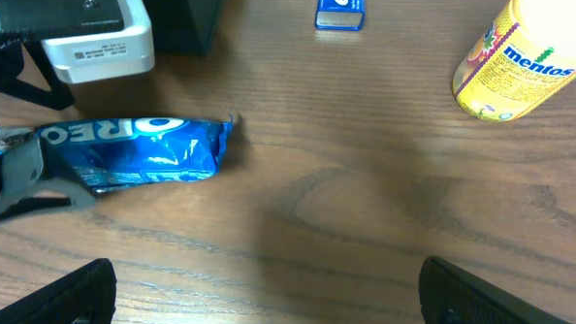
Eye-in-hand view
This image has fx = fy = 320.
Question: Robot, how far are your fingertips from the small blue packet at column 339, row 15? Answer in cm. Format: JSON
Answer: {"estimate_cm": 23.0}

